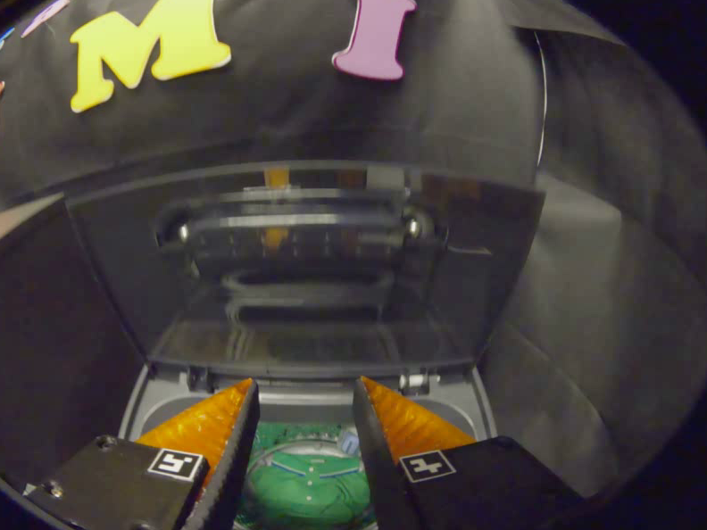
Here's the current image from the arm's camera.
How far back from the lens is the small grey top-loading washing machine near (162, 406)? 0.204 m.
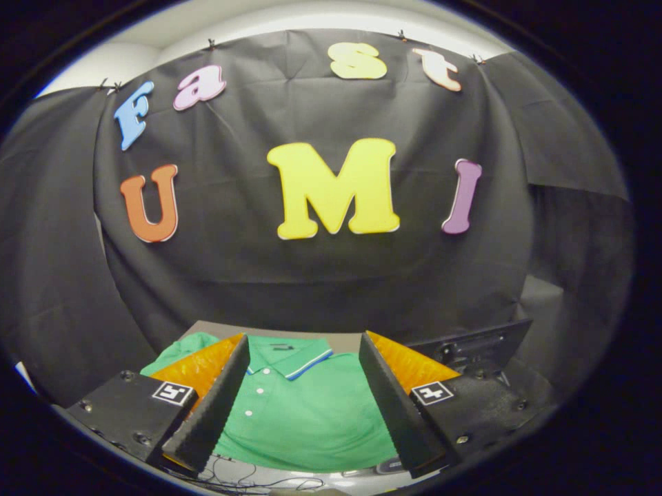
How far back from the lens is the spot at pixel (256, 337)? 0.368 m.
